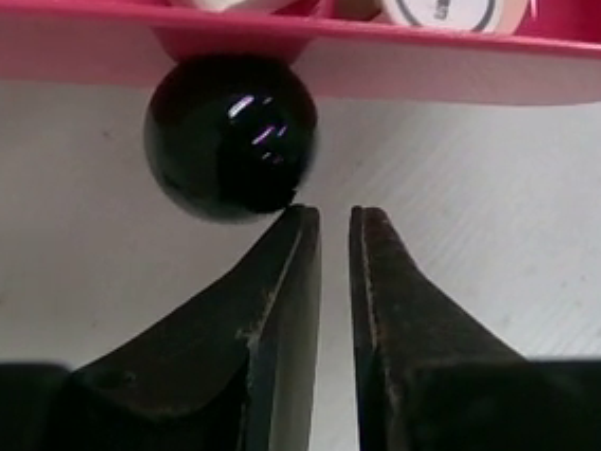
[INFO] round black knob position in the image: 231,136
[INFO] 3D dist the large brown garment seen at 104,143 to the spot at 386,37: not in view
